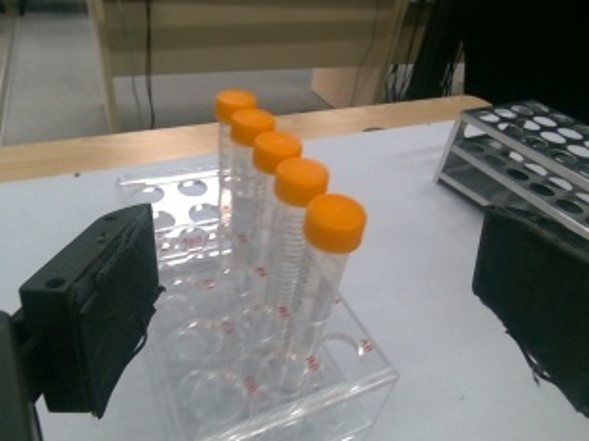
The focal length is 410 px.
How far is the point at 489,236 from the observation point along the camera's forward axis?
0.098 m

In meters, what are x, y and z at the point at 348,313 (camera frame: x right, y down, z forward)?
(0.022, 0.040, 0.175)

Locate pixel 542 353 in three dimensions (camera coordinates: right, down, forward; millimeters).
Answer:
(49, 26, 83)

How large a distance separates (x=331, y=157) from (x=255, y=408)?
1.034ft

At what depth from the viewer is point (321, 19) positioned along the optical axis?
5.131 ft

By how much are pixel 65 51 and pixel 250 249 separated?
114.78 inches

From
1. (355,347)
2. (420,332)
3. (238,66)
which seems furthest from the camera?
(238,66)

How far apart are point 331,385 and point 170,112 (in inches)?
80.31

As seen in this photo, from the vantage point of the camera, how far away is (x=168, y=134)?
0.455 meters

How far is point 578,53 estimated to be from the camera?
108.3 centimetres

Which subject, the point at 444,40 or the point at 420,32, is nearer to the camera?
the point at 444,40

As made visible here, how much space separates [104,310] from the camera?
0.069 m

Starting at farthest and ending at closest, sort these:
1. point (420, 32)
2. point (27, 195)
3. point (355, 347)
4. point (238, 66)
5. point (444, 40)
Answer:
point (420, 32) → point (238, 66) → point (444, 40) → point (27, 195) → point (355, 347)

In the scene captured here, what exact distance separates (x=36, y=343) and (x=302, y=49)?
1.700 metres

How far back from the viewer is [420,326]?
0.263 metres

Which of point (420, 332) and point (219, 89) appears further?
point (219, 89)

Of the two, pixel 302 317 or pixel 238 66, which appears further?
pixel 238 66

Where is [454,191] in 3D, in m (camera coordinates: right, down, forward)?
(0.151, -0.028, 0.398)

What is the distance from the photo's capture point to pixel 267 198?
7.31 inches

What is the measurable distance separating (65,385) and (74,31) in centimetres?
347.6

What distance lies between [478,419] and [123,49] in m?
1.489

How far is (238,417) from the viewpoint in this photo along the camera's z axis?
133 mm

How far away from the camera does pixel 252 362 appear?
0.493 feet
